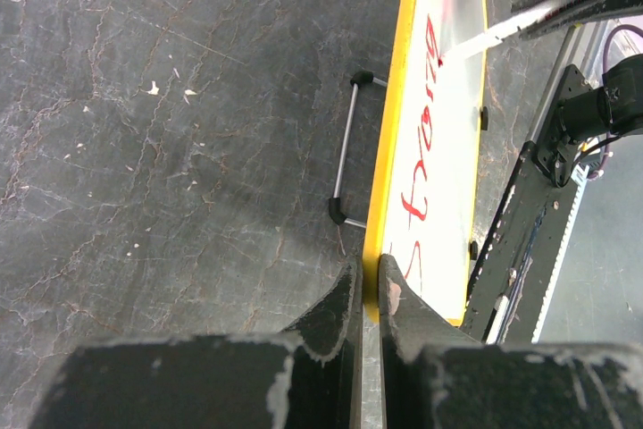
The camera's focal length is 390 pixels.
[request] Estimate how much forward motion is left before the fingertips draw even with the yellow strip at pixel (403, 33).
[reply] about 84 mm
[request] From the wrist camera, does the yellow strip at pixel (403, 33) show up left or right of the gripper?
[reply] right
